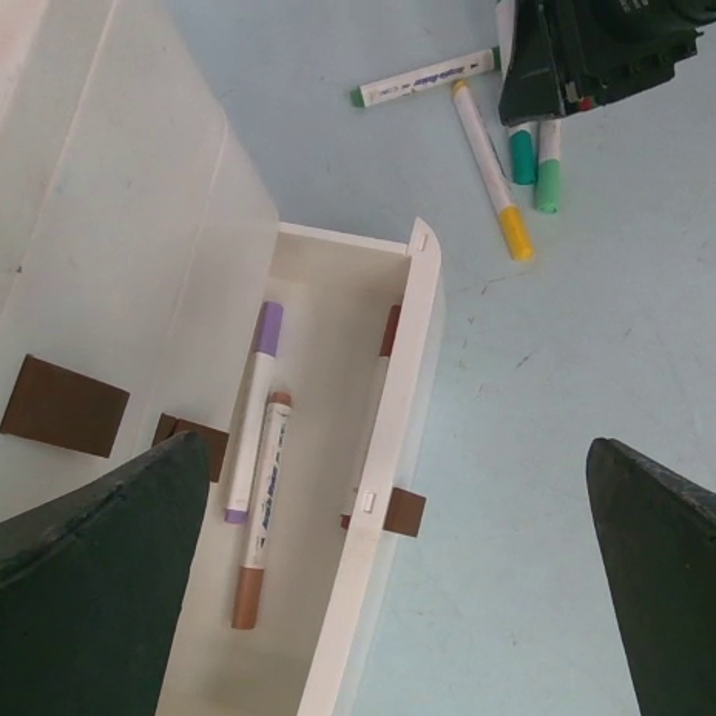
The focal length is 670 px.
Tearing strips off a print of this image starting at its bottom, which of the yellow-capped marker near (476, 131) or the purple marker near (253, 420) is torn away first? the purple marker
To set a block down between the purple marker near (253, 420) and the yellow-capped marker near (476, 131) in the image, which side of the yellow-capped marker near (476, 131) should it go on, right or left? left
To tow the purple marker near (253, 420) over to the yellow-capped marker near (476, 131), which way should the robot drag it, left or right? right
